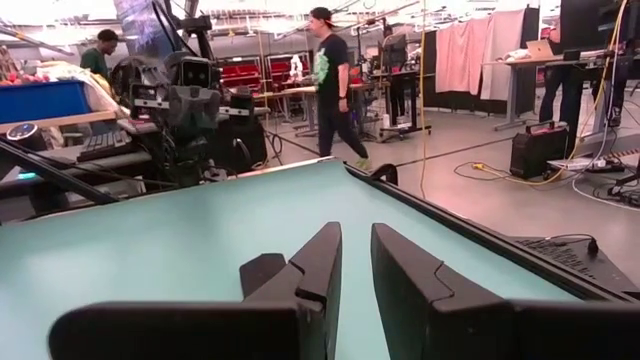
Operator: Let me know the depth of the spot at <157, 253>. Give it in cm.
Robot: 49.9 cm.
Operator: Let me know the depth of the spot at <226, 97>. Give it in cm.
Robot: 55.1 cm.
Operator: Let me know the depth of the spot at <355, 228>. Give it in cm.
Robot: 50.4 cm.
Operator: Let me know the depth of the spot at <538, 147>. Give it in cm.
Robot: 257.2 cm.
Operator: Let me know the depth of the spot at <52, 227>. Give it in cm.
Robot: 65.3 cm.
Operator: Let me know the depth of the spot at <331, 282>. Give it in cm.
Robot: 6.9 cm.
